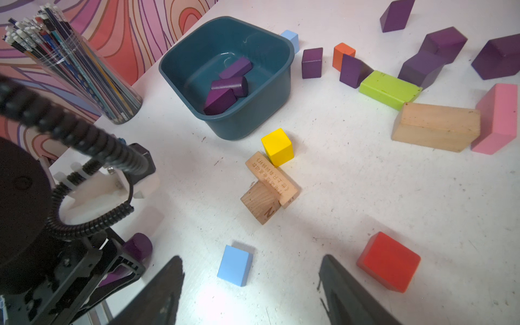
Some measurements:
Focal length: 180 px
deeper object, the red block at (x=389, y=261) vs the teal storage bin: the teal storage bin
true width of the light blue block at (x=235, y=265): 1.3in
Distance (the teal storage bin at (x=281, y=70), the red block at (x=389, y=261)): 8.5in
